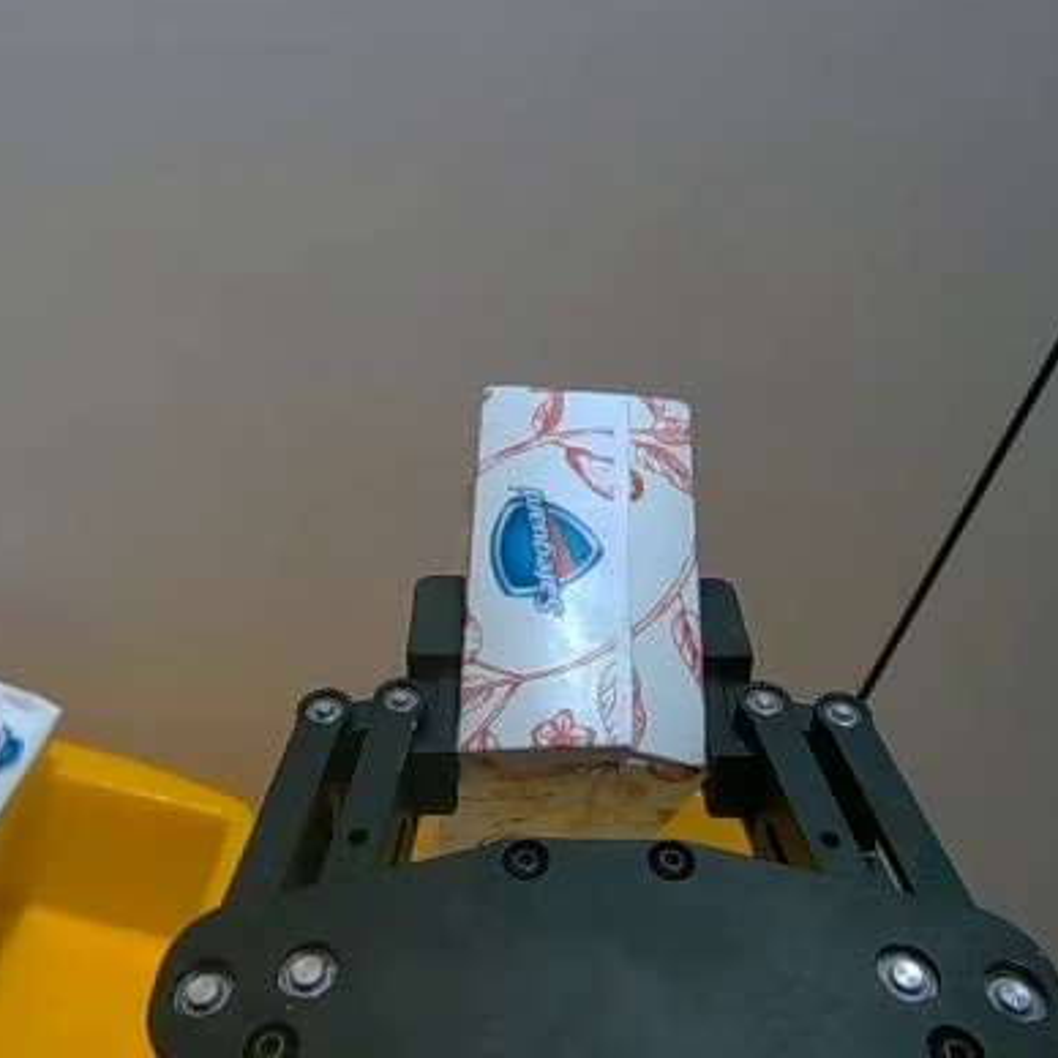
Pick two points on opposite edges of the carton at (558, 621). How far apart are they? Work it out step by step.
True size ≈ 3.3 cm
Opposite edges: (470, 615), (699, 633)
Size in the image = √((699 - 470)² + (633 - 615)²) = 230 px
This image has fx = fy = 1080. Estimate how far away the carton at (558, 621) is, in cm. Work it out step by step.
Distance from the camera = focal length × true size / size in the image = 1080 × 3.3 / 230 = 15.5 cm
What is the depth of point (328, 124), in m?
0.323
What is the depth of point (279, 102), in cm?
32.0
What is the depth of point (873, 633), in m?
0.390
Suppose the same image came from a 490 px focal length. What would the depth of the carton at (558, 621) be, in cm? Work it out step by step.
Distance from the camera = focal length × true size / size in the image = 490 × 3.3 / 230 = 7.0 cm
